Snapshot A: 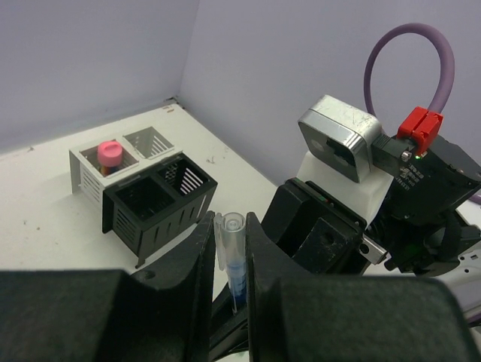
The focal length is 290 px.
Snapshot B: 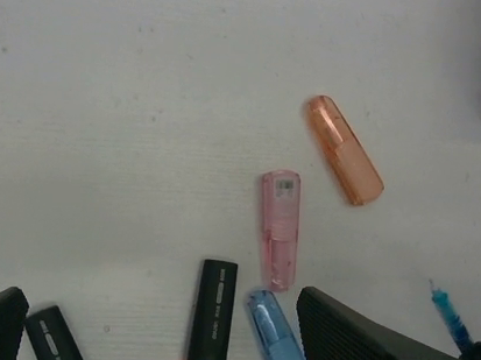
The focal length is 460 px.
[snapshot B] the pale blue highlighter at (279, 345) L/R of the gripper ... Right
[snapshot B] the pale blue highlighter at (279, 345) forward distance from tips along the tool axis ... 78 mm
